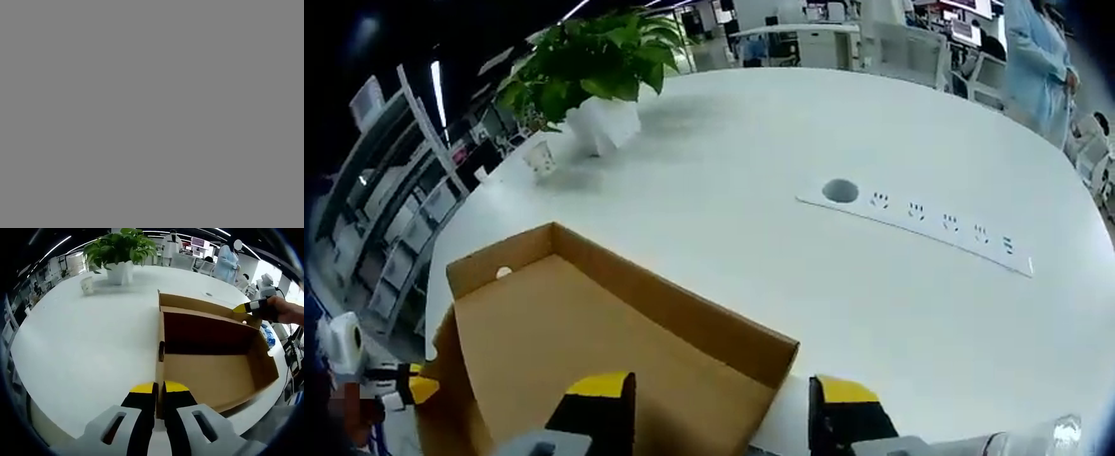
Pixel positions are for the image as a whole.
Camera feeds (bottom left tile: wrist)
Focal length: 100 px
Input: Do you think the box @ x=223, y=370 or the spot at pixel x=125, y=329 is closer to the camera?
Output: The box @ x=223, y=370 is nearer.
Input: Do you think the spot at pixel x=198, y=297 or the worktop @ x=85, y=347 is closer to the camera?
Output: The worktop @ x=85, y=347 is nearer.
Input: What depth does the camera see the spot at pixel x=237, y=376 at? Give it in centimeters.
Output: 17.3 cm or so.
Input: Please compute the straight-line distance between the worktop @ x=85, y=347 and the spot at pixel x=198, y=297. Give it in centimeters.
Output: 47.2 cm or so.
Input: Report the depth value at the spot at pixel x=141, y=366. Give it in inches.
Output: The depth is 7.6 in.
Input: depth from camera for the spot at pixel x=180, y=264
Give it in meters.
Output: Its depth is about 1.607 m.
